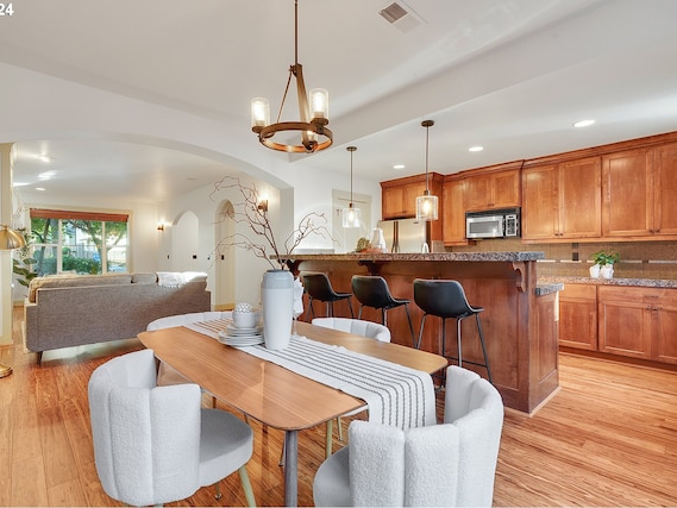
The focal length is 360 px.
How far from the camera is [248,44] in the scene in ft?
7.78

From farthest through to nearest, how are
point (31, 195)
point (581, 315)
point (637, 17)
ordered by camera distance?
1. point (31, 195)
2. point (581, 315)
3. point (637, 17)

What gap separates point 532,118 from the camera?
123 inches

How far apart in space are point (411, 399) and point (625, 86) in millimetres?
2828

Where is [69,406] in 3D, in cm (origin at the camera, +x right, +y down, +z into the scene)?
(-195, 111, 260)

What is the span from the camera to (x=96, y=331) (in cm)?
389

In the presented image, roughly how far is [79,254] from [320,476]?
10.1 meters

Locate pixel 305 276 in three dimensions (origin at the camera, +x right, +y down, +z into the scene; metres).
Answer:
(-0.32, 0.22, 3.45)

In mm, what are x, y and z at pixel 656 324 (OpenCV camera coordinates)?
(3002, 664, 3356)

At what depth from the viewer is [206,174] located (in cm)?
605

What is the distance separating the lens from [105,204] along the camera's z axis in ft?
28.4

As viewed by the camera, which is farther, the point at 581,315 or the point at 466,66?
the point at 581,315

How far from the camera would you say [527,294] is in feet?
8.09

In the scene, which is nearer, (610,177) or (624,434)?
(624,434)

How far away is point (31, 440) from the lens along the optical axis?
2.11 meters

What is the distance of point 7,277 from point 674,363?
733 centimetres

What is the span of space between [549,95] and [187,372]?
9.81ft

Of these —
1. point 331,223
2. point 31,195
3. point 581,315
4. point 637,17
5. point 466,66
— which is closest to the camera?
point 637,17

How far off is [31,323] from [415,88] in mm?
4260

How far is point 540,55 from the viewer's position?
7.54 feet

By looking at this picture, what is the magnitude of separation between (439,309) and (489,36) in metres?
1.83

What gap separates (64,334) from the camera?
3.70 meters
